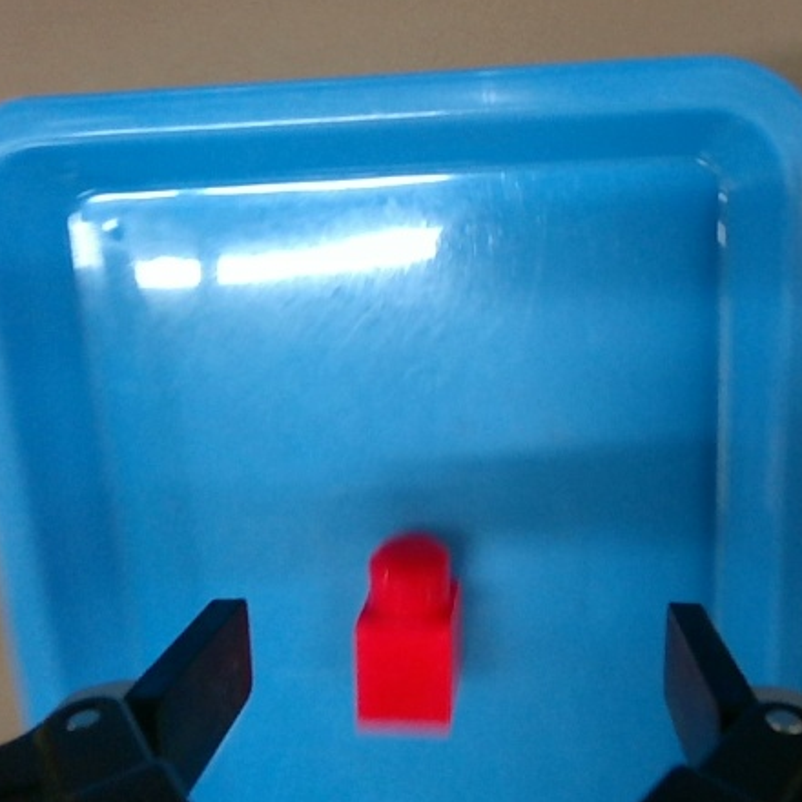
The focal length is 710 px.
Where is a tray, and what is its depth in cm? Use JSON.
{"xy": [502, 310], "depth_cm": 23.0}
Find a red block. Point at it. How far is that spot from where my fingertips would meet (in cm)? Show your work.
Where the fingertips would meet: pixel (457, 645), depth ≈ 16.4 cm
Red block: pixel (409, 624), depth ≈ 22.0 cm
Forward = object depth - fingertip depth = 22.0 - 16.4 = 5.6 cm
Right of the fingertips ≈ -1.8 cm
Down from the fingertips ≈ 1.5 cm
Distance = sqrt(forward^2 + right^2 + down^2) = sqrt(5.6^2 + (-1.8)^2 + 1.5^2) = 6.1 cm
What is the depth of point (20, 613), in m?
0.230
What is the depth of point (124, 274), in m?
0.233
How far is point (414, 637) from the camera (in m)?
0.218
